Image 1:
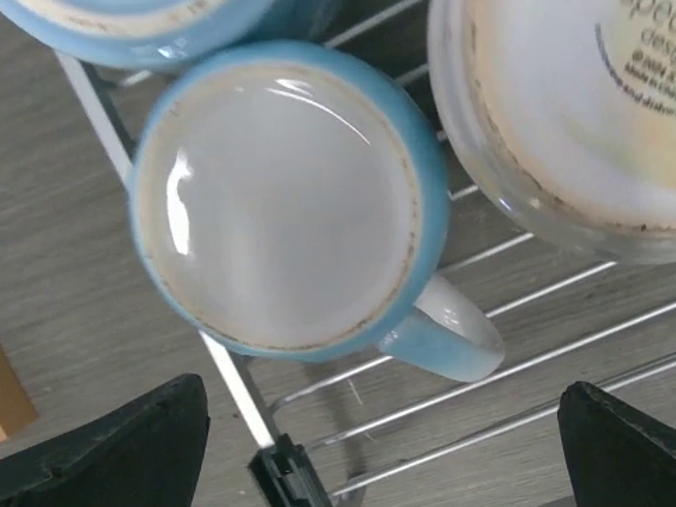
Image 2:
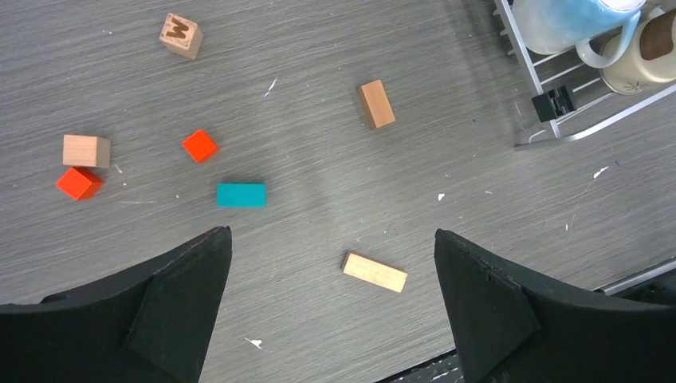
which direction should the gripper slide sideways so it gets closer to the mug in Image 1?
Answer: right
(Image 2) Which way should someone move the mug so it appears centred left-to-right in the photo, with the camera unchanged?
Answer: left
